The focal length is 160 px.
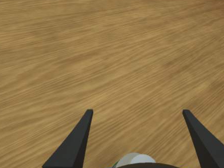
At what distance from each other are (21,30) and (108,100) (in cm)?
24.2

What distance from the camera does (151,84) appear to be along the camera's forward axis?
32.3cm

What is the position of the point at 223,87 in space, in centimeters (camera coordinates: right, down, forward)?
(26.1, 0.7, 35.4)

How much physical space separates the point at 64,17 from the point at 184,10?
408 millimetres

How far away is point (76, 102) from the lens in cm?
27.6

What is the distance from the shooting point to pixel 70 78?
11.78 inches

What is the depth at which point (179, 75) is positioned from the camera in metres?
0.351

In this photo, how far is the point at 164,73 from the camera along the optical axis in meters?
0.345

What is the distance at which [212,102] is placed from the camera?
1.059 ft

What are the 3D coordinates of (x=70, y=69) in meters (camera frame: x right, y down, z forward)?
(-0.079, -0.029, 0.311)

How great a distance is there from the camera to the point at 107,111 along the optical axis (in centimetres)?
27.5

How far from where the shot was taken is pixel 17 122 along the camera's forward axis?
0.803 feet

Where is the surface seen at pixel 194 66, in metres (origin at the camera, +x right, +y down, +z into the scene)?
(0.203, -0.042, 0.375)

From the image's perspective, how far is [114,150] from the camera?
24.4cm
